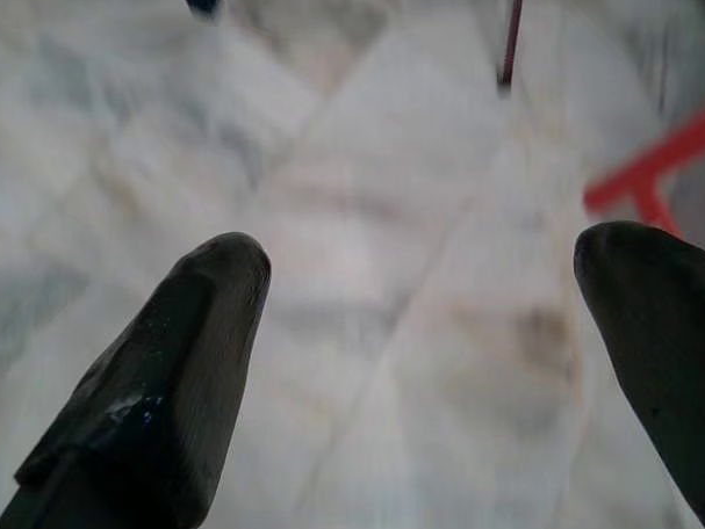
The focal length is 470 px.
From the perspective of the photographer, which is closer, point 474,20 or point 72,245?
point 72,245

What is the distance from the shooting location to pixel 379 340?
739 millimetres

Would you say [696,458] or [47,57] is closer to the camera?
[696,458]

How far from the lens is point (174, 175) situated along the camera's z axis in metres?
0.820

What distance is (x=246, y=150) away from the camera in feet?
2.748

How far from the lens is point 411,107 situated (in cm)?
88.4

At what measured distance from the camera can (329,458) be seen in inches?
26.52

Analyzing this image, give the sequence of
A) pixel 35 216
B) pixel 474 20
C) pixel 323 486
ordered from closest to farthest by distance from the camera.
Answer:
1. pixel 323 486
2. pixel 35 216
3. pixel 474 20

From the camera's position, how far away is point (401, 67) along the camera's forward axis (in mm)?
912

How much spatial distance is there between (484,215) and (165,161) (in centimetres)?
57.0

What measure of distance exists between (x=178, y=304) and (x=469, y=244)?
2.562 feet

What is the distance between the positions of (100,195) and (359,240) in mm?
456

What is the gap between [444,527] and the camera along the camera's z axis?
2.151 ft

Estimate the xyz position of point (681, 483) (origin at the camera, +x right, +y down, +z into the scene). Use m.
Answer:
(0.051, 0.034, 0.074)

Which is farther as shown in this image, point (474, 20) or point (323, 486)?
point (474, 20)

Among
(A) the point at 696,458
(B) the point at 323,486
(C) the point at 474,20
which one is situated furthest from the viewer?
(C) the point at 474,20

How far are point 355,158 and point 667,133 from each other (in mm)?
593

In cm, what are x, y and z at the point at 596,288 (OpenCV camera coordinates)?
(4.9, 0.5, 9.5)

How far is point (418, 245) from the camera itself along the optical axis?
80.5 centimetres

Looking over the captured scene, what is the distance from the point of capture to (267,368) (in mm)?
710

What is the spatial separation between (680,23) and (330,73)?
746 mm

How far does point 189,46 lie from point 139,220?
0.365 meters

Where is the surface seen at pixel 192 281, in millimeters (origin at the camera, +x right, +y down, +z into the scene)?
(-24, 3, 72)
